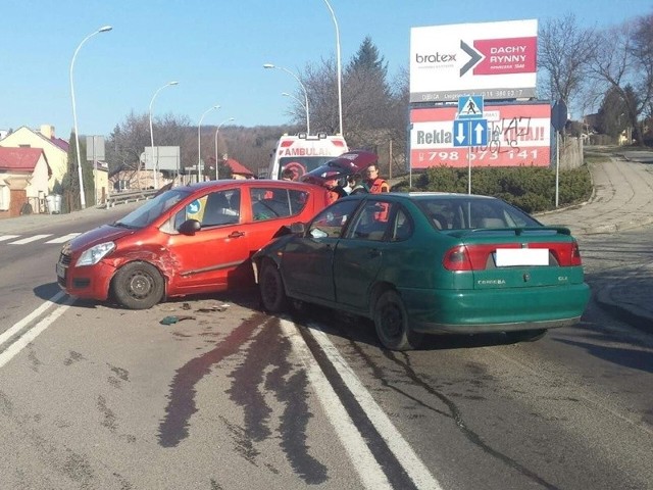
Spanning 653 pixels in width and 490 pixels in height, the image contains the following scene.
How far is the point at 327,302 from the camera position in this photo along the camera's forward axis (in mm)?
8438

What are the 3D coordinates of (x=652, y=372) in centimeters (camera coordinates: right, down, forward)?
(269, 105, 661)

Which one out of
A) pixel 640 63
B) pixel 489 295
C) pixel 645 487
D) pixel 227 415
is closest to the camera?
pixel 645 487

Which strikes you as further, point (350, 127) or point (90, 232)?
point (350, 127)

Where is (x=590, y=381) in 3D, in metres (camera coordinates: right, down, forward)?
(2.11, 1.09, 6.42)

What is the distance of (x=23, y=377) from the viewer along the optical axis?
261 inches

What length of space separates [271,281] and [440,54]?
87.5 feet

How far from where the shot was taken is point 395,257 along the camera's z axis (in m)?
7.29

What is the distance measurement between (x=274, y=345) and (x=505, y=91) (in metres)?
27.9

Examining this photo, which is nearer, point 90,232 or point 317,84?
point 90,232

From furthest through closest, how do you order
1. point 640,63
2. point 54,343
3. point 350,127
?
point 640,63, point 350,127, point 54,343

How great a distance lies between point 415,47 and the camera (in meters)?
34.5

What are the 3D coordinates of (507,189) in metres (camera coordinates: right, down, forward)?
(5.92, -1.82, 26.20)

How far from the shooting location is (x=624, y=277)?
454 inches

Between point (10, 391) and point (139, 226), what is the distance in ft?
13.7

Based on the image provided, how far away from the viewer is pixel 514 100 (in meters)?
33.4

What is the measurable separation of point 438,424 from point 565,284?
2.44m

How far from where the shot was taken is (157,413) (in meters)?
5.61

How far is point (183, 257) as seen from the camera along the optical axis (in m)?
9.89

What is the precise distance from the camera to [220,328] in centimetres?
881

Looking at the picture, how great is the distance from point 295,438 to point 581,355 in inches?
134

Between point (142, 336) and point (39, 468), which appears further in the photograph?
point (142, 336)

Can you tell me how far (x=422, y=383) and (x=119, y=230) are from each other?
522 centimetres
